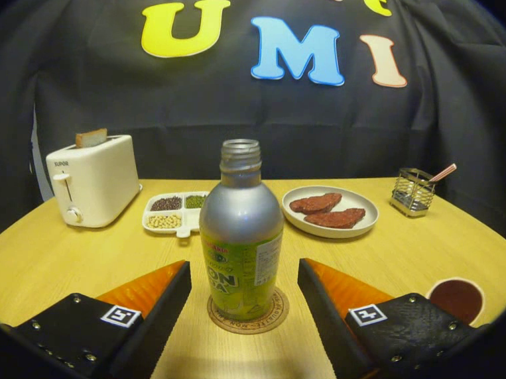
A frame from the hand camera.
1. Suppose the picture is rotated 270 degrees counterclockwise. Is the small dish at <353, 199> then in the top or bottom half? Return JSON.
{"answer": "bottom"}
2. Rotating the image by a full turn, which half holds the small dish at <353, 199>, right or left? Return JSON.
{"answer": "right"}
